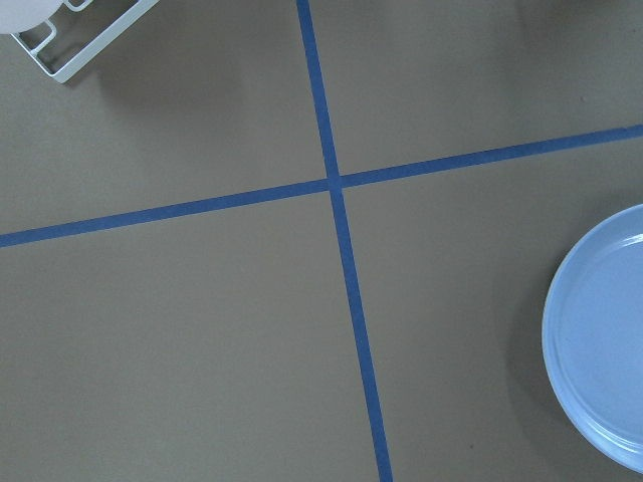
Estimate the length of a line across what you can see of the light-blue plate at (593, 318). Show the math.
True size ≈ 15.8 cm
Edges: (592, 229), (592, 444)
Size in pixels = 444 - 229 = 215 px
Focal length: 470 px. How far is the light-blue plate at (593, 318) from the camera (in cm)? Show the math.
Depth = focal length × true size / size in pixels = 470 × 15.8 / 215 = 34.5 cm
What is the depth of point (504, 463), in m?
0.355
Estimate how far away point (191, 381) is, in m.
0.362
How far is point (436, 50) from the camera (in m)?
0.373
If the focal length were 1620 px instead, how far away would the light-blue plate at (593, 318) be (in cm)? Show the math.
Depth = focal length × true size / size in pixels = 1620 × 15.8 / 215 = 119.1 cm
